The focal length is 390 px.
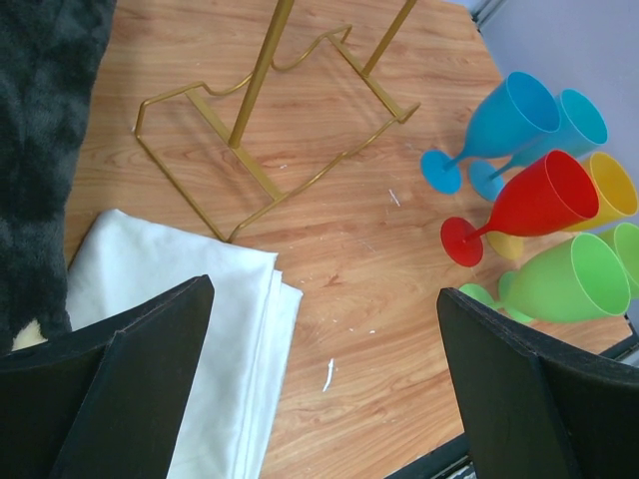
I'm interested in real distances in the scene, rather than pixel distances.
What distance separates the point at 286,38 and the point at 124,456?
573 mm

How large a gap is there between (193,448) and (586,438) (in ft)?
1.024

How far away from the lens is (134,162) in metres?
0.393

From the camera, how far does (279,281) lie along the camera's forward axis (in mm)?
396

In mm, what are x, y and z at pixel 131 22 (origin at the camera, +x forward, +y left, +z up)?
(451, 228, 259)

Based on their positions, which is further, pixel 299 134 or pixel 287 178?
pixel 299 134

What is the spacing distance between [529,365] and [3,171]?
0.255 meters

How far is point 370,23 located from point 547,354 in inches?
27.06

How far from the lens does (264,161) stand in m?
0.458

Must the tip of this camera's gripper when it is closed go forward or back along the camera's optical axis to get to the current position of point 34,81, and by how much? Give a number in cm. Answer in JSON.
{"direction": "forward", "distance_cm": 8.7}

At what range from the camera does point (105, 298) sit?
32.5cm

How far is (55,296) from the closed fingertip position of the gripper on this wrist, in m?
0.168

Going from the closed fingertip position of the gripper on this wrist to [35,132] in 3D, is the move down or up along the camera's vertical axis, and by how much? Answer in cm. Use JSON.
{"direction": "up", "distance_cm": 8.4}

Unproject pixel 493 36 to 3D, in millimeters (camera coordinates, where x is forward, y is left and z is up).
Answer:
(841, -367, 451)

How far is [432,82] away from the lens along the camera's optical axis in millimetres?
659

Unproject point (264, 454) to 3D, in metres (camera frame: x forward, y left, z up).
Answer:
(0.336, 0.053, -0.184)

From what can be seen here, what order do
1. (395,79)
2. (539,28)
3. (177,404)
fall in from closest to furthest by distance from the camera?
(177,404) → (395,79) → (539,28)

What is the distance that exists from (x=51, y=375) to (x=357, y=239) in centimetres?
41.9

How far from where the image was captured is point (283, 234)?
43.3 centimetres

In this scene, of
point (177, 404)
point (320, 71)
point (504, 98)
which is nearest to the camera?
point (177, 404)

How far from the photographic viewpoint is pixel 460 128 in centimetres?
64.5

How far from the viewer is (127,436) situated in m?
0.089

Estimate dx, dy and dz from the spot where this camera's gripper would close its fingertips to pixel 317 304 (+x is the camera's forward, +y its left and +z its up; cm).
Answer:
(26.9, 0.9, -4.8)

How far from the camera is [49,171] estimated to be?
0.232 meters

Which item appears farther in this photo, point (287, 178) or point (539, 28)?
point (539, 28)

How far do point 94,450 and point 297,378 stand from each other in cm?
31.8

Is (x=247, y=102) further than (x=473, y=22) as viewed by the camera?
No
